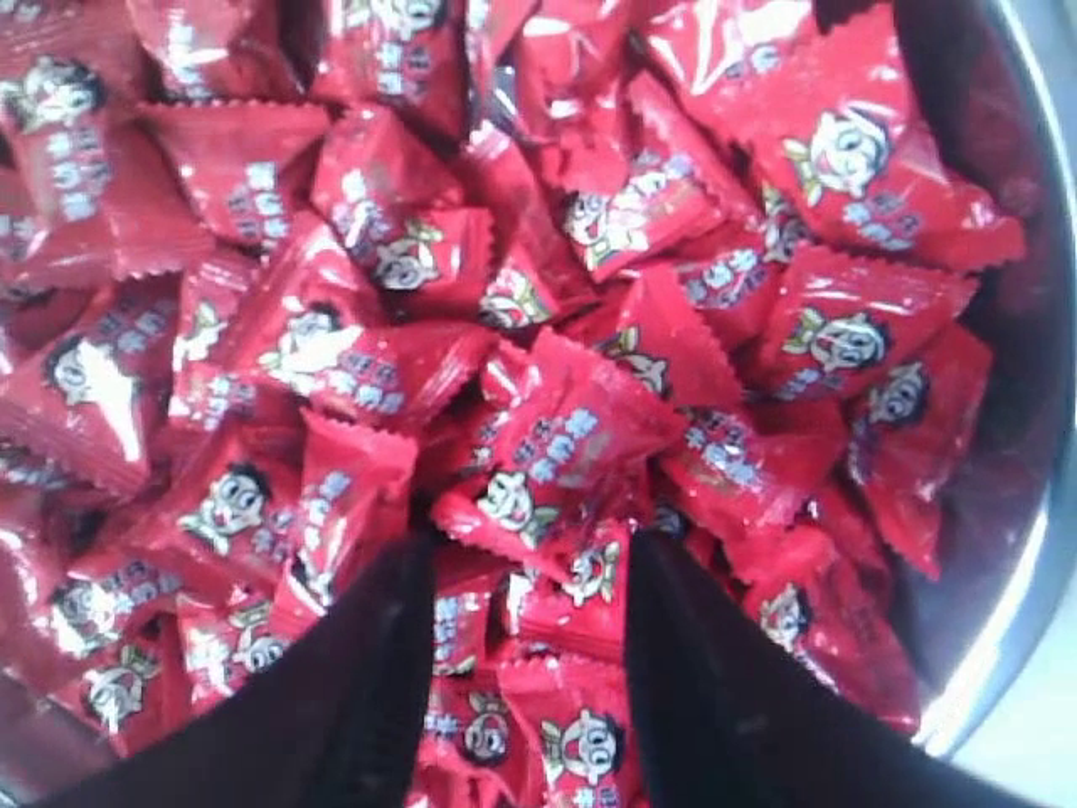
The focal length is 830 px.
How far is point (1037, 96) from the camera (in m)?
0.109
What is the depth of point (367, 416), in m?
0.142
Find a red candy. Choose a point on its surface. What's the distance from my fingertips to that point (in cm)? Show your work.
Where the fingertips would meet: at (532, 589), depth ≈ 12.0 cm
Red candy: at (914, 421), depth ≈ 13.7 cm
Forward = object depth - fingertip depth = 13.7 - 12.0 = 1.7 cm
Right of the fingertips ≈ 6.2 cm
Down from the fingertips ≈ -2.3 cm
Total distance = sqrt(forward^2 + right^2 + down^2) = sqrt(1.7^2 + 6.2^2 + (-2.3)^2) = 6.8 cm
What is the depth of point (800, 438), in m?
0.146
